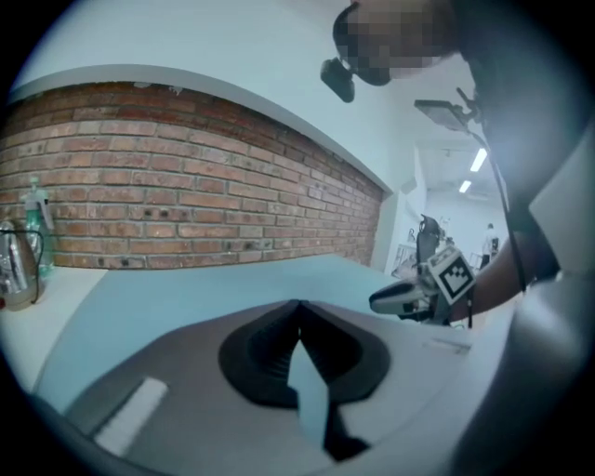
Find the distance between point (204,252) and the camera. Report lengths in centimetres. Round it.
47 cm
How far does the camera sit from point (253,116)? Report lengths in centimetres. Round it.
46 cm
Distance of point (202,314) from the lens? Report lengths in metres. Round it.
0.26 m
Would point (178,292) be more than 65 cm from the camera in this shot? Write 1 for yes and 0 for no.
0
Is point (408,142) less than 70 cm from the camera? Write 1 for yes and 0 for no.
0
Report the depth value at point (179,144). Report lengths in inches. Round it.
13 in
